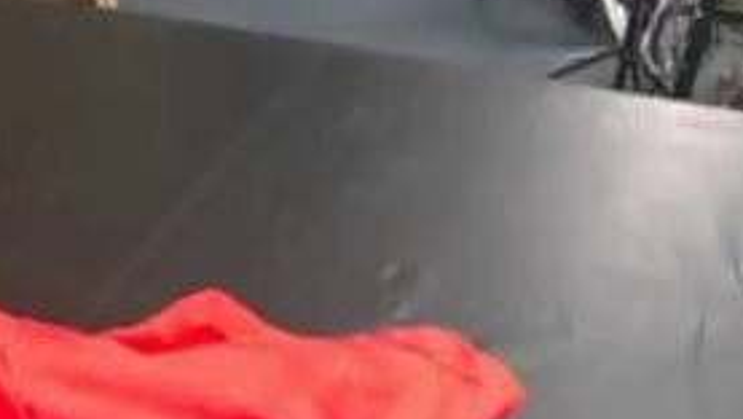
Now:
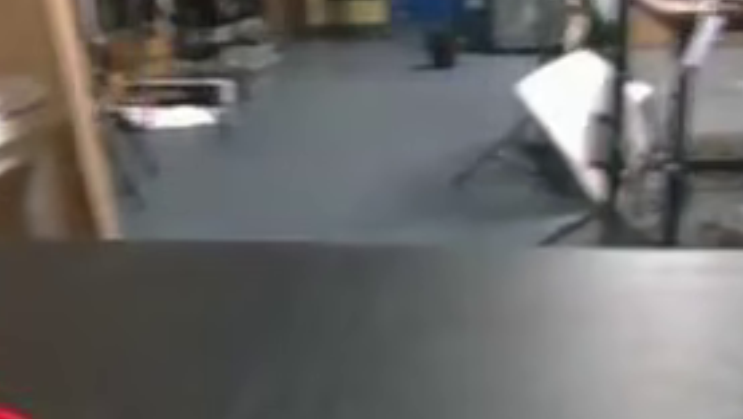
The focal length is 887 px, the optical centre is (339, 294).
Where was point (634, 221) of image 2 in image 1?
[652, 67]
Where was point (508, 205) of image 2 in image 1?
[527, 31]
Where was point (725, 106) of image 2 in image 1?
out of view
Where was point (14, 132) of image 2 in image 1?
out of view
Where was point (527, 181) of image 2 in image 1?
[552, 7]
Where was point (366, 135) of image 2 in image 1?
out of view
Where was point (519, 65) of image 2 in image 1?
out of view
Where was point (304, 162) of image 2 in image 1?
out of view
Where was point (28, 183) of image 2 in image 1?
out of view
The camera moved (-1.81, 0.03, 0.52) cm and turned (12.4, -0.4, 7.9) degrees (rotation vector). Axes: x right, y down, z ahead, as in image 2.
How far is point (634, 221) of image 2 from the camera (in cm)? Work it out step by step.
Same point in image 1: (652, 67)
Lens distortion: small
Without the rotation = (652, 67) rotated by (-12.4, 0.4, -7.9) degrees = (628, 223)
Shift in x = 628 - 634 = -6 px, too small to triangulate
Depth ~ 248.1 cm
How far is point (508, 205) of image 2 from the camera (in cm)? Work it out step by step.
Same point in image 1: (527, 31)
Lens distortion: small
Without the rotation = (527, 31) rotated by (-12.4, 0.4, -7.9) degrees = (502, 207)
Shift in x = 502 - 508 = -6 px, too small to triangulate
Depth ~ 313.5 cm
